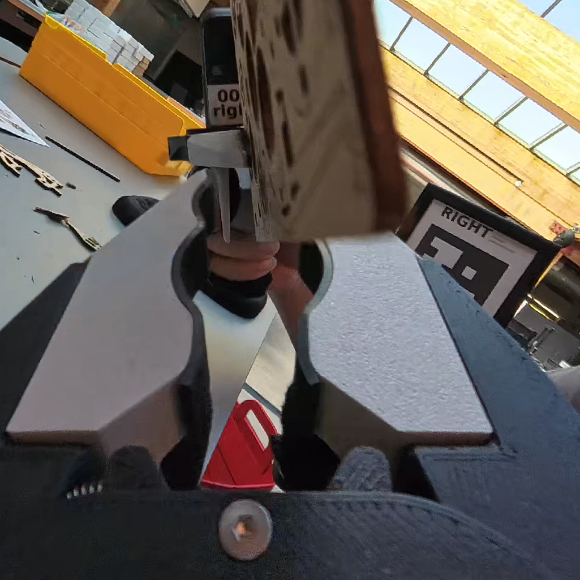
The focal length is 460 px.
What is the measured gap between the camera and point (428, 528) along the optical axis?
57 mm

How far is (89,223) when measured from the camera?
0.371 meters

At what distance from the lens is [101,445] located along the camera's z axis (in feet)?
0.218

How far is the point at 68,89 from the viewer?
63.9 centimetres

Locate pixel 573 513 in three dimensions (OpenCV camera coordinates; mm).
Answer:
(34, 25, 63)

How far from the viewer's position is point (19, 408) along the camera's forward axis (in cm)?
6.8

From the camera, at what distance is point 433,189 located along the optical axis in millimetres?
888

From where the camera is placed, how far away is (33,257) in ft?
0.884

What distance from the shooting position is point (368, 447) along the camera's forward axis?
0.234ft

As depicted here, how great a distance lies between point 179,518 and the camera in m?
0.056

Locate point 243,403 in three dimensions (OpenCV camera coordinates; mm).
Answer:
(-54, 115, 525)

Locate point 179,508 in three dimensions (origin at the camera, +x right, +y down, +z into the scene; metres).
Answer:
(-0.013, 0.024, 0.056)
